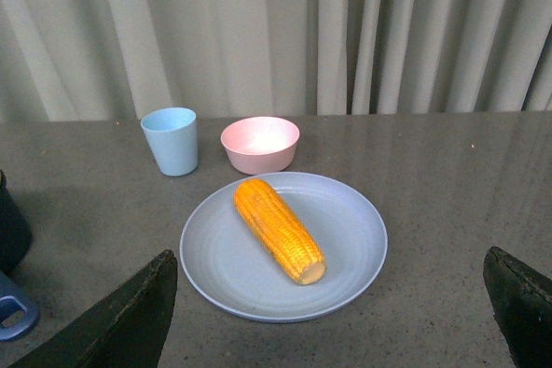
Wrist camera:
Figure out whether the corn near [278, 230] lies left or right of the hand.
left
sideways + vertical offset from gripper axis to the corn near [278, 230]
left: 3.0cm, down: 17.1cm
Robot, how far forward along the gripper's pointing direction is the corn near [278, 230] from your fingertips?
22.7cm
